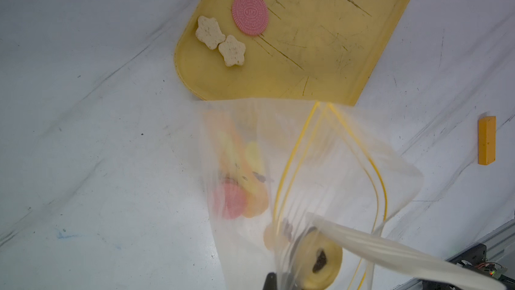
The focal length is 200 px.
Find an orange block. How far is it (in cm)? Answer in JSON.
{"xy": [487, 123], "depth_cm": 39.7}
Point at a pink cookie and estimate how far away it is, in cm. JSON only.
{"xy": [248, 7], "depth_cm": 23.2}
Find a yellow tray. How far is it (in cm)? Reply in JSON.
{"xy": [313, 57], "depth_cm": 27.0}
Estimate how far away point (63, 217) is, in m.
0.210
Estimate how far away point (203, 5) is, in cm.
21.7
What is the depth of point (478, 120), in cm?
41.1
